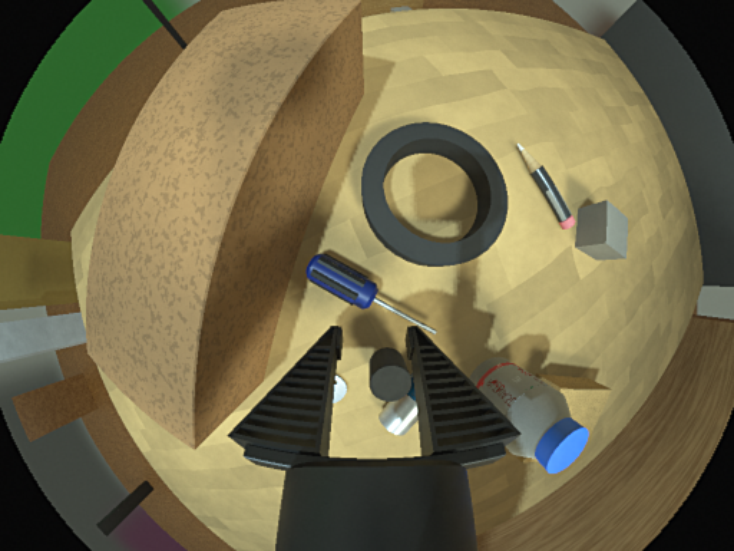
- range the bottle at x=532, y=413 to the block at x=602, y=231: 16.2 centimeters
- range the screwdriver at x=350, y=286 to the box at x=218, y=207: 9.4 centimeters
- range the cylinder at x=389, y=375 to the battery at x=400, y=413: 3.9 centimeters
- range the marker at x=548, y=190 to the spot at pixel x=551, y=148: 6.3 centimeters
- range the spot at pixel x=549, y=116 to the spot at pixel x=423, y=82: 14.6 centimeters
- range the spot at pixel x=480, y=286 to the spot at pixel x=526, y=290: 4.6 centimeters
